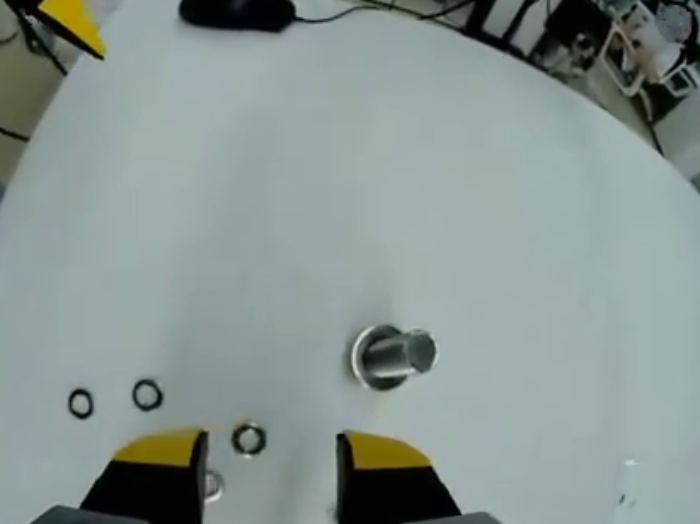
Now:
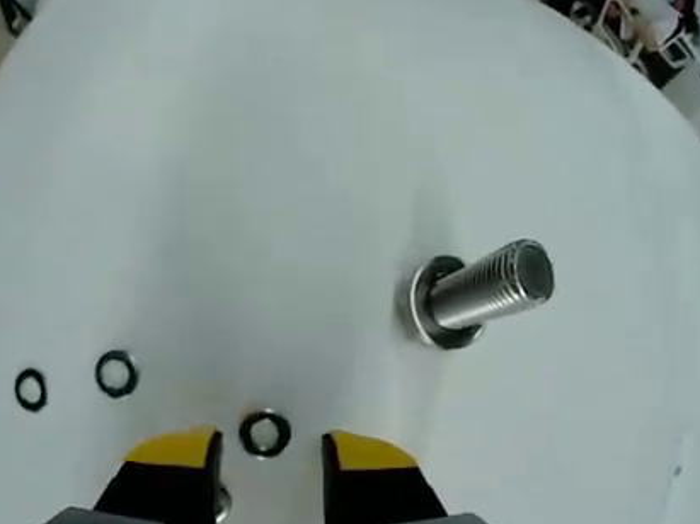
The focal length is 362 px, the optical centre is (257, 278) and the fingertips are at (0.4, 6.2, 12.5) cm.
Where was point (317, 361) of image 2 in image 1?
[287, 393]
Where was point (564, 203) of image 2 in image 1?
[508, 272]
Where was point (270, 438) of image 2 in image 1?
[252, 443]
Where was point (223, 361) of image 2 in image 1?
[223, 389]
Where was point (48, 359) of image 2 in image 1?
[94, 382]
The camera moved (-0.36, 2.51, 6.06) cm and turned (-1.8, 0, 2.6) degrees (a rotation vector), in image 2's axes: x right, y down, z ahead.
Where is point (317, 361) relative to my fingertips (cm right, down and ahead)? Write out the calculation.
Match in image 1: (287, 393)
Lens distortion: small
With the camera's turn undone = (287, 393) rotated by (1.8, 0, -2.6) degrees = (292, 379)
Parallax in x = 292 - 317 = -25 px
Pixels from centre = 292 - 257 = 35 px
Depth = (focal length × move right - pixels from centre × move ahead) / parallax = (362 × (-0.36) - 35 × 6.06) / (-25) = (-130.32 - 212.1) / (-25) = -342.42 / (-25) = 13.7 cm
Right of the camera = (x - centre x) × depth / focal length = (317 - 257) × 13.7 / 362 = 2.3 cm
Down from the camera = (y - centre y) × depth / focal length = (361 - 278) × 13.7 / 362 = 3.1 cm
Offset = (right, down, depth) - fingertips = (2.3, 3.1, 13.7) - (0.4, 6.2, 12.5) = (1.9, -3.1, 1.2) cm
Would the fingertips close on that exact spot? no
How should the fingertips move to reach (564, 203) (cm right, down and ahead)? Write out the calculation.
Match in image 1: (508, 272)
Lens distortion: too large to triangulate
Depth ≈ 15.1 cm
Right of the camera ≈ 17.9 cm
Down from the camera ≈ -4.4 cm
Offset = (right, down, depth) - fingertips = (17.9, -4.4, 15.1) - (0.4, 6.2, 12.5) = (17.5, -10.6, 2.6) cm
Would the fingertips close on that exact spot? no
